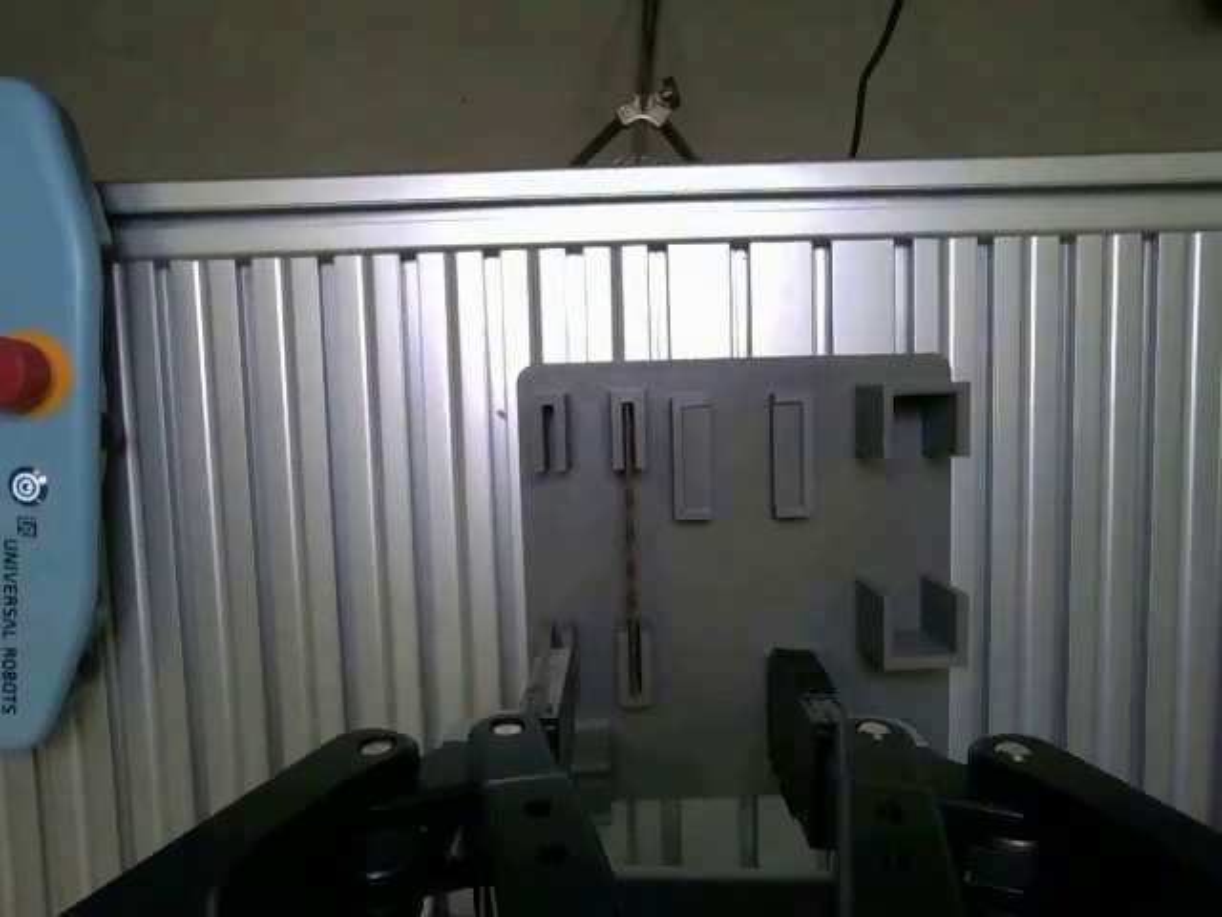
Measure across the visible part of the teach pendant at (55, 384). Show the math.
Real span ≈ 27.5 cm
Edges: (55, 104), (55, 726)
Span in pixels = 726 - 104 = 622 px
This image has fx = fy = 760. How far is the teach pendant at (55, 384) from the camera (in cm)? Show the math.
Distance from the camera = focal length * real span / span in pixels = 760 * 27.5 / 622 = 33.6 cm
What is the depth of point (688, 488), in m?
0.355
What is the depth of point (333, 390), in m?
0.368
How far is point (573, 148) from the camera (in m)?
1.102
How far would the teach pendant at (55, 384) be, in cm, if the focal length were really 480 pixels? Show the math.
Distance from the camera = focal length * real span / span in pixels = 480 * 27.5 / 622 = 21.2 cm
